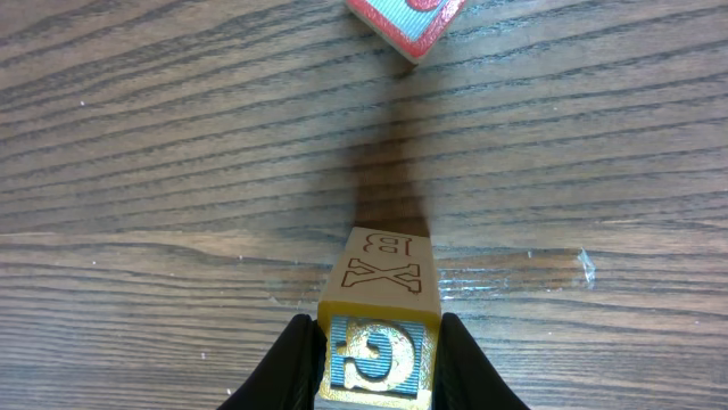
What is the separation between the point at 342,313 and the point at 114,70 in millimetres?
128

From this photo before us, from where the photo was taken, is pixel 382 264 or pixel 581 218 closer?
pixel 382 264

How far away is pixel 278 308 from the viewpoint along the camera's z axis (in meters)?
0.162

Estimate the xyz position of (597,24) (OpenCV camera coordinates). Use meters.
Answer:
(0.073, -0.057, 0.115)

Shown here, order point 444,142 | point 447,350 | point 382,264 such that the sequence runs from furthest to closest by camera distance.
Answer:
point 444,142 → point 382,264 → point 447,350

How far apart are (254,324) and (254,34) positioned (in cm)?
12.0

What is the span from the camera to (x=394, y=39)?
0.097 metres

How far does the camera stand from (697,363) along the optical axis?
146mm

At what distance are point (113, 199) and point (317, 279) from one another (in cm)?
9.4

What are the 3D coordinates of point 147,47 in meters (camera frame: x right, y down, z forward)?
(-0.080, -0.058, 0.135)

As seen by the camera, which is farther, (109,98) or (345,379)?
(109,98)

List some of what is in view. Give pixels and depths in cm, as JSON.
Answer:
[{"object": "tower", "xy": [381, 273], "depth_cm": 10.5}, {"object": "red-marked cube", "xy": [405, 23], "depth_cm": 9.5}]

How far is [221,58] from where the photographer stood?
0.435ft

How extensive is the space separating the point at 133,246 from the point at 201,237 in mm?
34

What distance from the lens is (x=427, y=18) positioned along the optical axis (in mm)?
94

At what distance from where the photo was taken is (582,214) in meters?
0.134

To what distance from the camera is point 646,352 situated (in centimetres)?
14.7

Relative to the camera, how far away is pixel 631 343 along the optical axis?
0.147 meters
